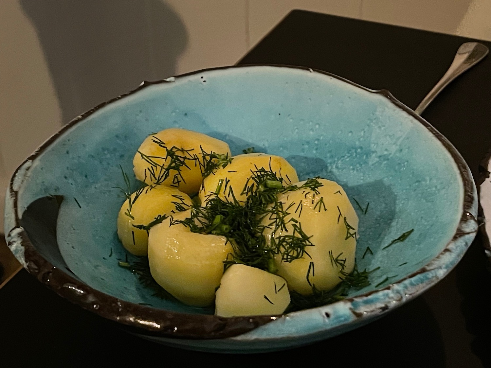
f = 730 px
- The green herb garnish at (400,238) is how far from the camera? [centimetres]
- 35.1 centimetres
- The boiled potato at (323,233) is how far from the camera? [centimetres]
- 32.6 centimetres
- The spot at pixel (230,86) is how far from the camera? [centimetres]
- 42.7 centimetres
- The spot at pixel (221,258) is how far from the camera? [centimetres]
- 32.4 centimetres
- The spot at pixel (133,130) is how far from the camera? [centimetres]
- 40.4 centimetres
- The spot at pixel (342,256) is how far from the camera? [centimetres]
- 33.4 centimetres
